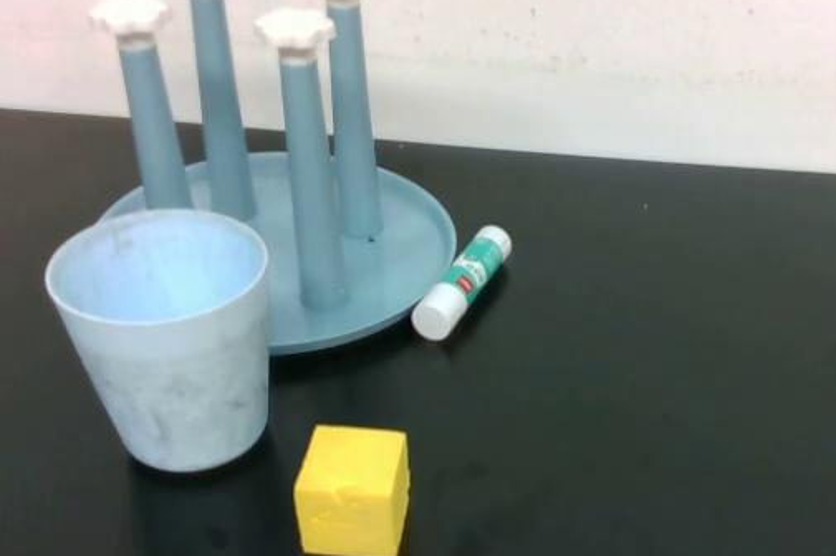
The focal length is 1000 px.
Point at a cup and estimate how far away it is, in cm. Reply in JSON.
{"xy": [163, 341], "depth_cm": 34.3}
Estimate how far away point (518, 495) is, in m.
0.391
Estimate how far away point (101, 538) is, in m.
0.363
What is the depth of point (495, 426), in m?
0.420
